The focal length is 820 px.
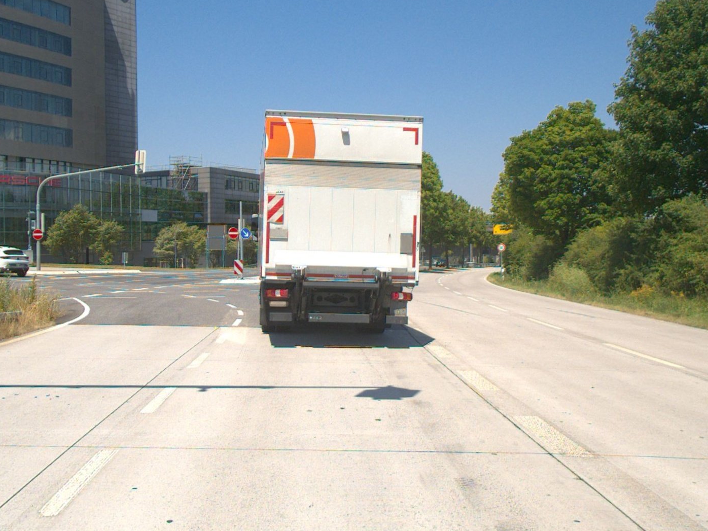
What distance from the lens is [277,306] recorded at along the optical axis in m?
12.8

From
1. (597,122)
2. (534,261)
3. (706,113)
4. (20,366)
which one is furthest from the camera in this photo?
(534,261)

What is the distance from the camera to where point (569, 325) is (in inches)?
758

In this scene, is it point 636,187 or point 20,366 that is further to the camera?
point 636,187

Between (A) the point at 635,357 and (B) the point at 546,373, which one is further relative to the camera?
(A) the point at 635,357

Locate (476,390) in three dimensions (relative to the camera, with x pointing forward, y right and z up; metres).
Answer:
(9.28, 1.37, -1.34)

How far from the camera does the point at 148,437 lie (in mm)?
6743

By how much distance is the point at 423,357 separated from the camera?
12309 mm

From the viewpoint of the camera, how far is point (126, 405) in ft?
26.3

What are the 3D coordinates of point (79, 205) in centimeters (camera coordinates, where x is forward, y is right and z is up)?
(7651, -2604, 546)

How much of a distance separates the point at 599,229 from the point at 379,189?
36542 mm

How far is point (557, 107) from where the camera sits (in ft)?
184

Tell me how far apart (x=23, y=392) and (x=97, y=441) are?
98.5 inches

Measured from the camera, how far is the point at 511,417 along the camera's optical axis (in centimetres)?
797

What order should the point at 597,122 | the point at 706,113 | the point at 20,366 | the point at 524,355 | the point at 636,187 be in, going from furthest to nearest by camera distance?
the point at 597,122 → the point at 636,187 → the point at 706,113 → the point at 524,355 → the point at 20,366

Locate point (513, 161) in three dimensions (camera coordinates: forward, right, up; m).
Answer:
(54.23, 10.43, 6.50)

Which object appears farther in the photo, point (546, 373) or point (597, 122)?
point (597, 122)

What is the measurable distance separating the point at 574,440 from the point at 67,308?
17105 mm

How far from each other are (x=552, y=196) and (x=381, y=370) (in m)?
44.3

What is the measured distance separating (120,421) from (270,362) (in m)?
4.15

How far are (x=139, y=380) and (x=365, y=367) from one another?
120 inches

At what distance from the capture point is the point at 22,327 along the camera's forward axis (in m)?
15.0

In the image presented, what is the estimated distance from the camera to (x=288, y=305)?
12880 millimetres
